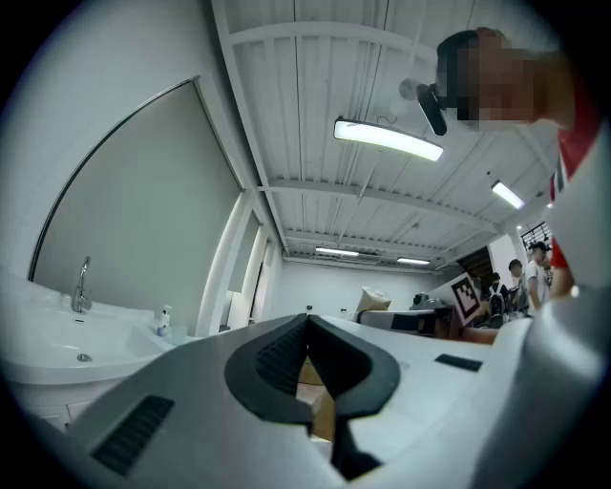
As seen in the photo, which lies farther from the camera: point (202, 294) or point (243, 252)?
Point (243, 252)

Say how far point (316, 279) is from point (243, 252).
287 cm

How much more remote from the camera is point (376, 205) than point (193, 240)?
122 cm

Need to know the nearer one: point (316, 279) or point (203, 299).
Point (203, 299)

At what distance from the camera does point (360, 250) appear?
418 cm

